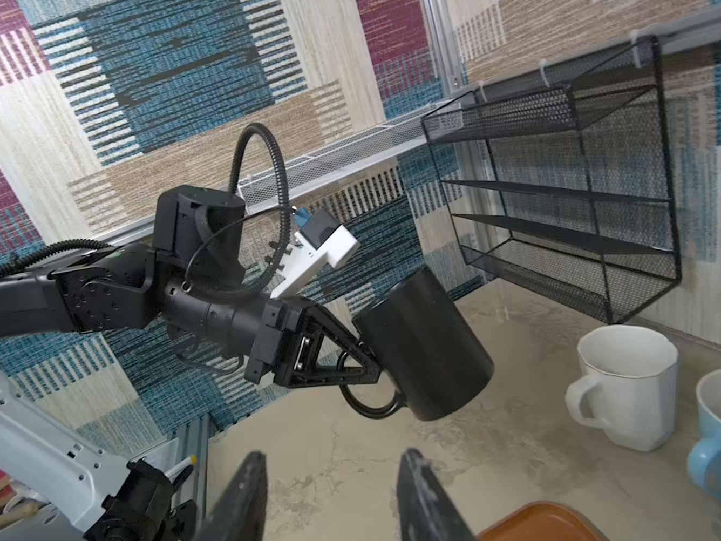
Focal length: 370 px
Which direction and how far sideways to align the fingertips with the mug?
78 mm right.

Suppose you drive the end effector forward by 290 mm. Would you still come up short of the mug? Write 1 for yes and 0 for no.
0

